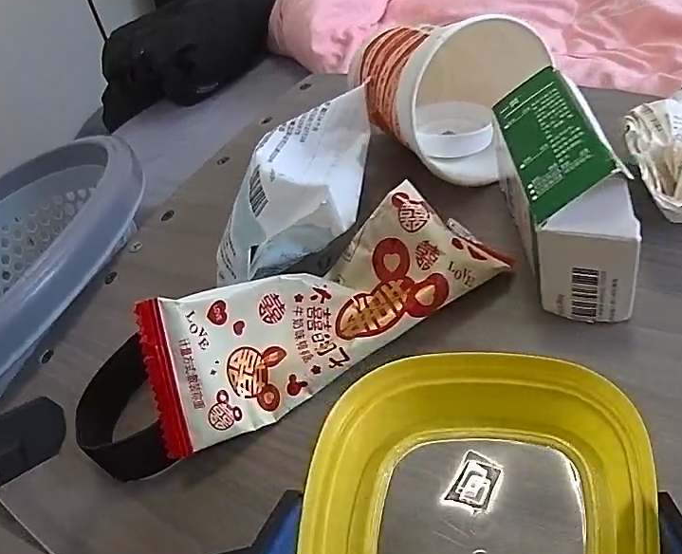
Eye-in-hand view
How far into the scene is the point at (351, 97), counting from the camera?
A: 43.9cm
B: 81.8cm
C: 23.5cm
C
What distance separates the point at (453, 509) from the camera?
A: 12.0cm
B: 17.8cm
A
Report the depth value at the point at (474, 370).
A: 12.6cm
B: 22.5cm
A
Next, the distance between the point at (351, 97) and the point at (216, 97).
A: 62.4cm
B: 101.1cm
A
Where along the depth axis is the point at (337, 384), counting from the camera?
A: 30.7cm
B: 18.4cm
C: 85.1cm
D: 51.1cm
B
depth from camera for the point at (624, 372)
A: 15.4cm
B: 32.5cm
C: 10.6cm
D: 22.4cm
A
